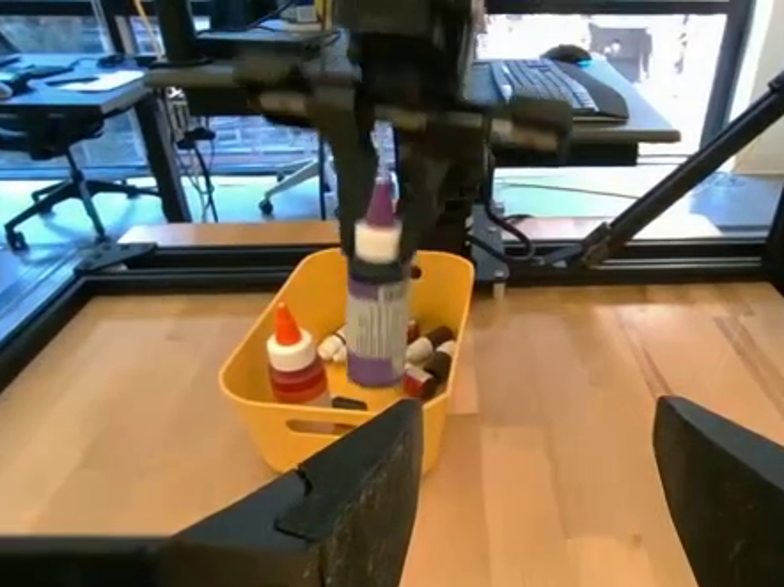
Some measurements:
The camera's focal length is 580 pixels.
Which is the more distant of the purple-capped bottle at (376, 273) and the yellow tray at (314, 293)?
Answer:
the yellow tray
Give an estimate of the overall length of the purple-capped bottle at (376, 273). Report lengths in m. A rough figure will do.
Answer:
0.12 meters
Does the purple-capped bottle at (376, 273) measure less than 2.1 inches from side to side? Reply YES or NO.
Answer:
YES
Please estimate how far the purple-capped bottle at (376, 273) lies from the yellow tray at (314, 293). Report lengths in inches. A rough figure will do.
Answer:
8 inches
